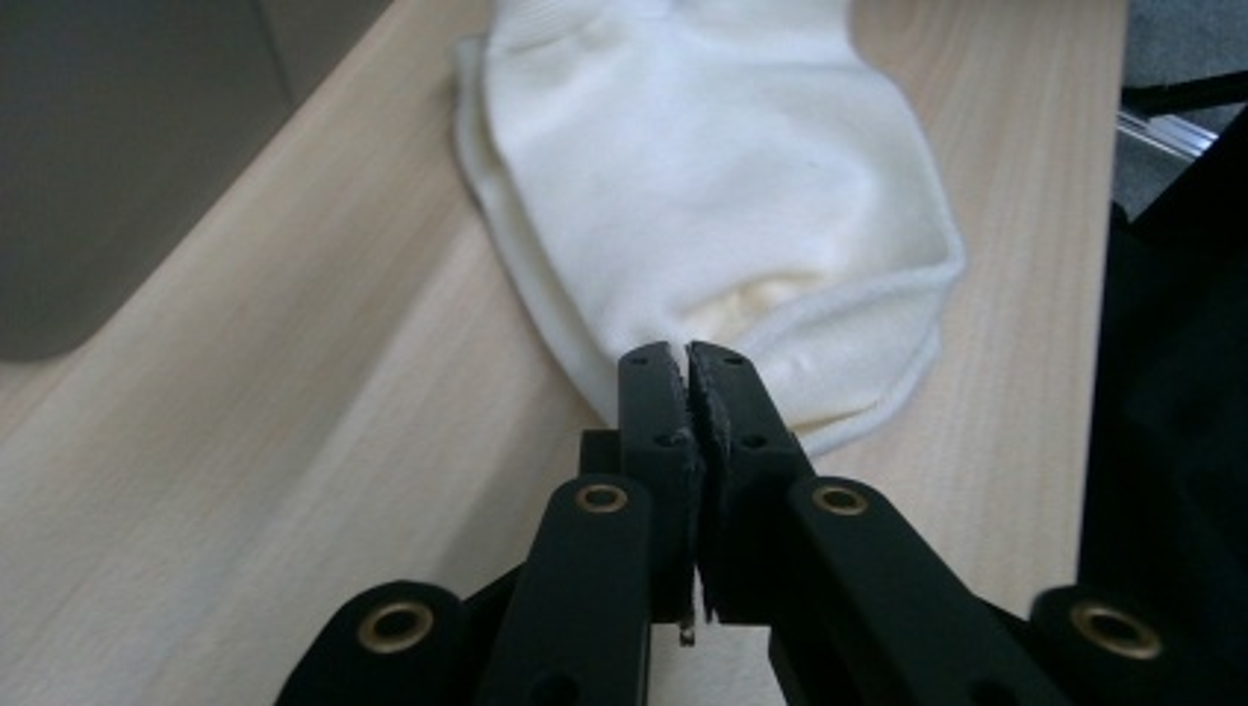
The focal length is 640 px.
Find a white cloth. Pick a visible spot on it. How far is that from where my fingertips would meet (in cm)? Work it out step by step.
Where the fingertips would meet: at (678, 395), depth: about 11.4 cm
White cloth: at (696, 160), depth: about 13.4 cm
Ahead = object depth - fingertip depth = 13.4 - 11.4 = 2.0 cm
Right of the fingertips: about 0.5 cm
Down from the fingertips: about -4.8 cm
Total distance = sqrt(ahead^2 + right^2 + down^2) = sqrt(2.0^2 + 0.5^2 + (-4.8)^2) = 5.2 cm
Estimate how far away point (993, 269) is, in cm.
15.5
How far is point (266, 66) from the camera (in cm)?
12.3
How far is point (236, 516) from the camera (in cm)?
10.8
